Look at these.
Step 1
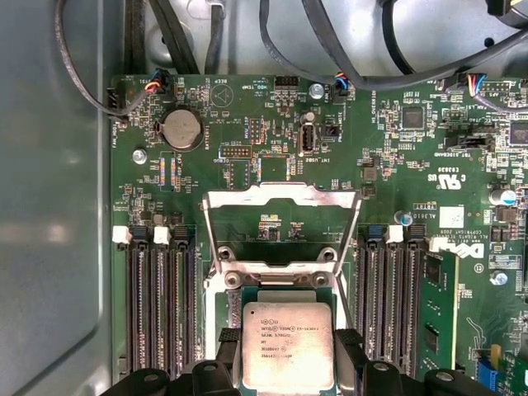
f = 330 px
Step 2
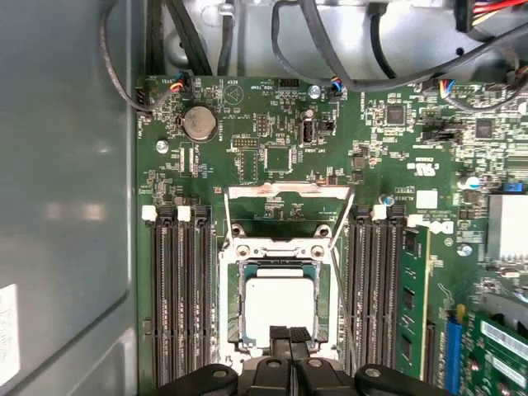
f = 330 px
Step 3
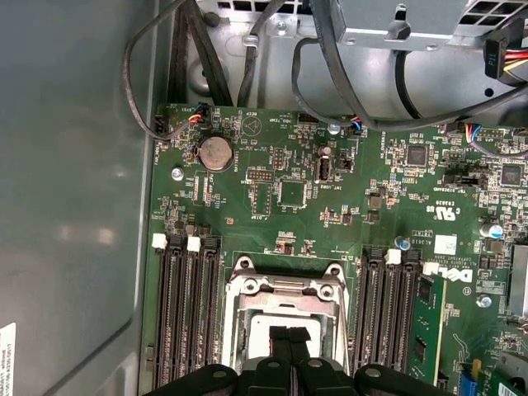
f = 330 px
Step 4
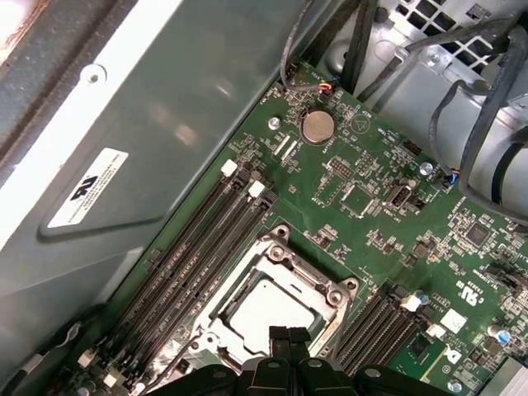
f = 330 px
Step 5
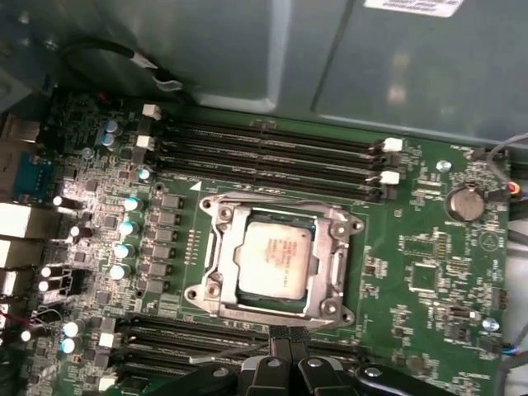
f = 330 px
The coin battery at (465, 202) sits 20 cm from the camera.
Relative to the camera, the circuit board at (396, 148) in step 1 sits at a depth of 17 cm.
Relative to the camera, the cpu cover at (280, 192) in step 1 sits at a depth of 17 cm.
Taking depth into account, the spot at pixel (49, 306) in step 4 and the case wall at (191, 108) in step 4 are 11 cm apart.
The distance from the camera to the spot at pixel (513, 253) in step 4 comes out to 21 cm.
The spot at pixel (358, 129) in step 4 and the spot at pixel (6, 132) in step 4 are 19 cm apart.
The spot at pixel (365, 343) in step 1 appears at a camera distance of 18 cm.
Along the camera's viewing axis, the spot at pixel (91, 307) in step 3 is 15 cm out.
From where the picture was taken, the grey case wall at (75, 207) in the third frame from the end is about 13 cm away.
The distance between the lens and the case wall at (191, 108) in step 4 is 13 cm.
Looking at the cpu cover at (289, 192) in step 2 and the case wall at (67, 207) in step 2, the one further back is the cpu cover.
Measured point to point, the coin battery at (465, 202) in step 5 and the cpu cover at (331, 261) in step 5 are 9 cm apart.
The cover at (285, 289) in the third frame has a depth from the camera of 20 cm.
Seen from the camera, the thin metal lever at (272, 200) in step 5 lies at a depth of 20 cm.
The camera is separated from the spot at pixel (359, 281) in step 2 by 21 cm.
